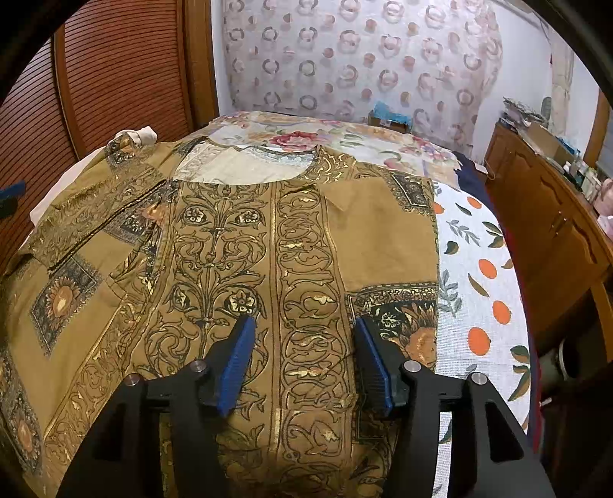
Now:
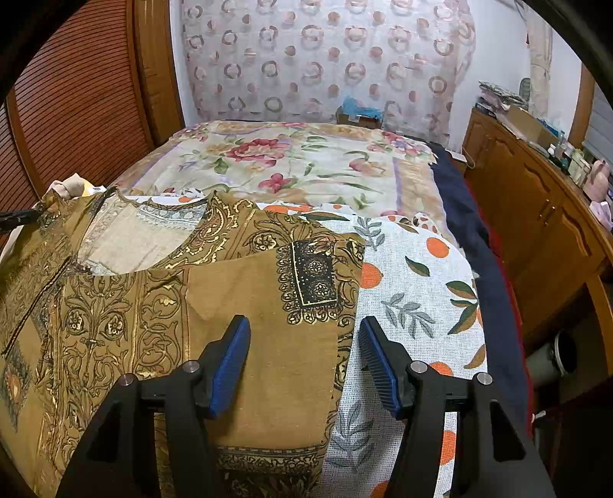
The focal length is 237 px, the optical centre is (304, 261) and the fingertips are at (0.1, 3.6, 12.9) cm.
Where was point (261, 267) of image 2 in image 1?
[376, 187]
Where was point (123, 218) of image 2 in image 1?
[227, 156]
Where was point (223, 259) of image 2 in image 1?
[345, 180]
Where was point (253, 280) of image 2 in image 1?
[371, 193]
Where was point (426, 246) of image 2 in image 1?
[467, 200]
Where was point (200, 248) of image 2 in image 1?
[317, 178]
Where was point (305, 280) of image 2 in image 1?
[409, 192]
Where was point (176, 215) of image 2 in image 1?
[284, 158]
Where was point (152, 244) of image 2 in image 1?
[269, 173]
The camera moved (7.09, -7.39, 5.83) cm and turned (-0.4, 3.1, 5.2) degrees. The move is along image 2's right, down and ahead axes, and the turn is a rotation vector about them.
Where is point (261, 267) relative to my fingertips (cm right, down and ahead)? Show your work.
Same point in image 1: (376, 187)
Lens distortion: small
With the camera's turn undone = (376, 187) rotated by (0.4, -3.1, -5.2) degrees = (355, 181)
Parallax in x = 355 - 261 = 94 px
Pixels from centre = 355 - 304 = 51 px
Depth = (focal length * move right - pixels from centre * move ahead) / parallax = (237 * 7.09 - 51 * 5.83) / 94 = (1680.33 - 297.33) / 94 = 1383 / 94 = 14.7 cm
Right of the camera = (x - centre x) * depth / focal length = (261 - 304) * 14.7 / 237 = -2.7 cm
Down from the camera = (y - centre y) * depth / focal length = (267 - 261) * 14.7 / 237 = 0.4 cm
From the fingertips = (right, down, depth) - fingertips = (-2.7, 0.4, 14.7) - (0.1, 3.6, 12.9) = (-2.8, -3.2, 1.8) cm
Between the fingers? no
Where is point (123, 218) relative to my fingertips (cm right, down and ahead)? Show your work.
Same point in image 1: (227, 156)
Lens distortion: too large to triangulate
Depth by eye ≈ 18.7 cm
Right of the camera ≈ -18.5 cm
Down from the camera ≈ -4.4 cm
From the fingertips = (right, down, depth) - fingertips = (-18.5, -4.4, 18.7) - (0.1, 3.6, 12.9) = (-18.6, -8.0, 5.8) cm
Between the fingers? no
